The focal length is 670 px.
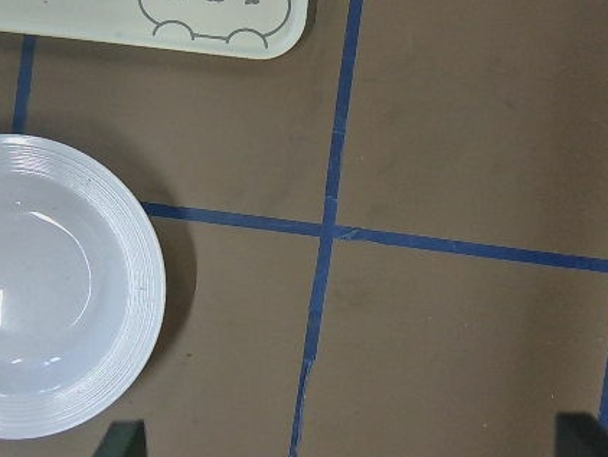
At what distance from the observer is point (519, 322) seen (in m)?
0.53

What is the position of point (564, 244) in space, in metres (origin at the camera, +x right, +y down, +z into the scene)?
(0.201, 0.012, 0.521)

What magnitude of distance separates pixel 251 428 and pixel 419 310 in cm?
16.0

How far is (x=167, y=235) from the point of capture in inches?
20.26

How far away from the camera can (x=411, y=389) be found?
0.53 metres

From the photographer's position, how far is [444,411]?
53.2 cm

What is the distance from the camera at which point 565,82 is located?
510mm

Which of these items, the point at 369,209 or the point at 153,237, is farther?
the point at 369,209

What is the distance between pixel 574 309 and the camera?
0.53 m

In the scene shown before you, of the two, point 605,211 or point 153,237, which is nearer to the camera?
point 153,237

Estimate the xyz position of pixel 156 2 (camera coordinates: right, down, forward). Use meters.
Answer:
(-0.111, -0.171, 0.496)

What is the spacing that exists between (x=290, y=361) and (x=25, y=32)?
1.055ft

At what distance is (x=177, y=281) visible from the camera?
51.8 centimetres

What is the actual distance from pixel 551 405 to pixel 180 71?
15.20 inches

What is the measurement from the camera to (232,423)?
52.9cm

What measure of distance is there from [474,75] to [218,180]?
0.695 feet

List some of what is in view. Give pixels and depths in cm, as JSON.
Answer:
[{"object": "empty white round plate", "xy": [10, 287], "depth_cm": 50.9}]
